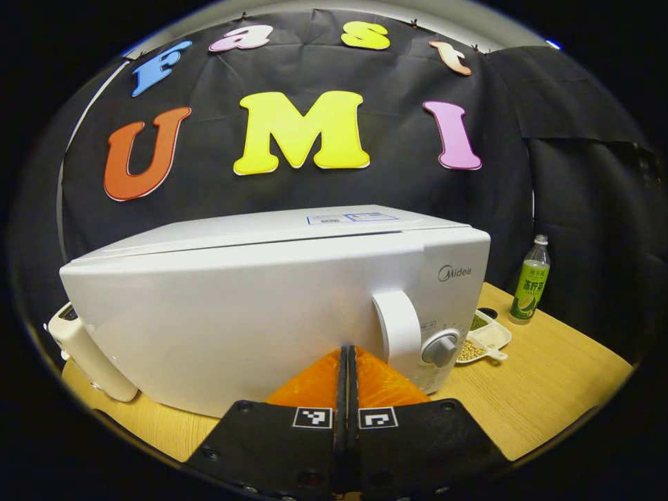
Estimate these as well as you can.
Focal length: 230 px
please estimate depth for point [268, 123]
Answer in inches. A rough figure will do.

approximately 18 inches

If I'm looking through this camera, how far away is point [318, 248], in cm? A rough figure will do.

approximately 12 centimeters

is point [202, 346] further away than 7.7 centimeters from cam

yes

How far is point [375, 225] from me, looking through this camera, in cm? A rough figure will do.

approximately 16 centimeters

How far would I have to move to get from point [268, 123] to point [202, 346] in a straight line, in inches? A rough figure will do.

approximately 22 inches

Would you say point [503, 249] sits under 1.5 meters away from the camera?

yes

